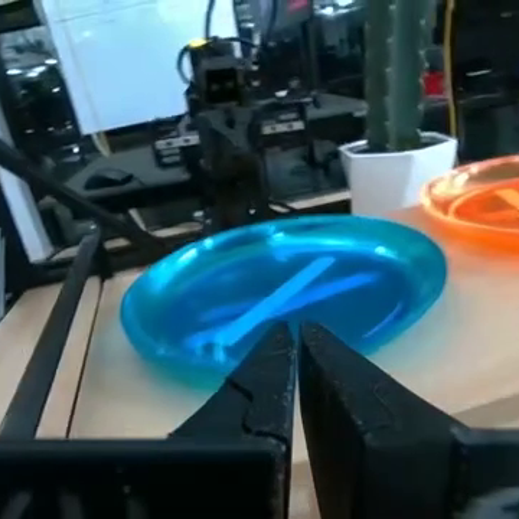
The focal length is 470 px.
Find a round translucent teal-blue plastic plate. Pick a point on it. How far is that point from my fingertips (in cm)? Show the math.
Where the fingertips would meet: at (298, 339), depth ~ 10.9 cm
Round translucent teal-blue plastic plate: at (345, 273), depth ~ 25.3 cm
Ahead = object depth - fingertip depth = 25.3 - 10.9 = 14.4 cm
Right of the fingertips ~ 3.9 cm
Down from the fingertips ~ -1.1 cm
Distance = sqrt(ahead**2 + right**2 + down**2) = sqrt(14.4**2 + 3.9**2 + (-1.1)**2) = 15.0 cm
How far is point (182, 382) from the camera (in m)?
0.193
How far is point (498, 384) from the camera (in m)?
0.161
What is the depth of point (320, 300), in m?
0.234
